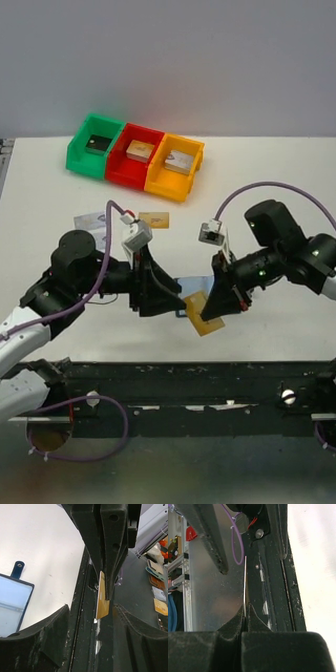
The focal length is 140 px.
<question>The navy card holder located at 6,605 closer than 130 millimetres to the fingertips? (yes/no)</question>
<answer>No.</answer>
